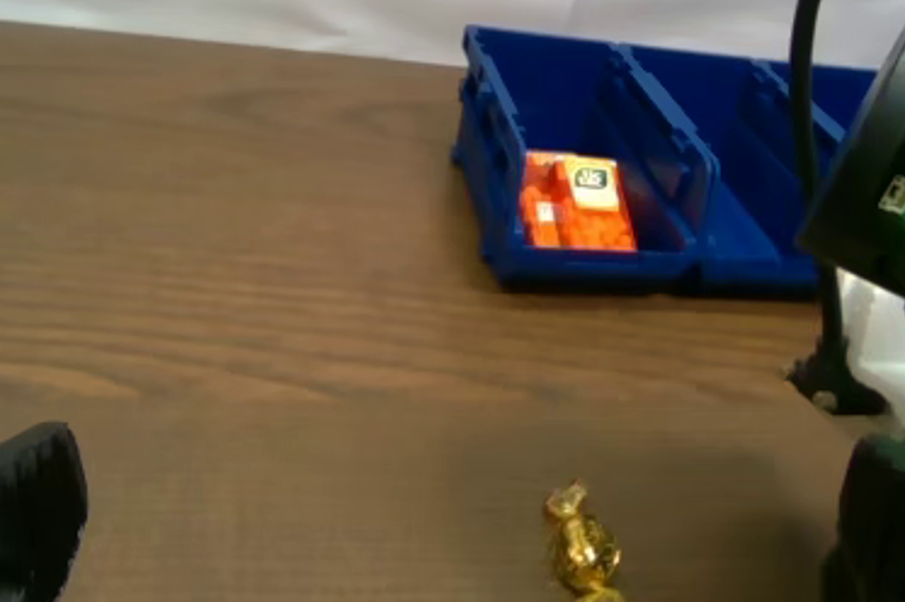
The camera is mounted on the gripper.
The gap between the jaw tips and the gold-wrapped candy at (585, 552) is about 200 mm.
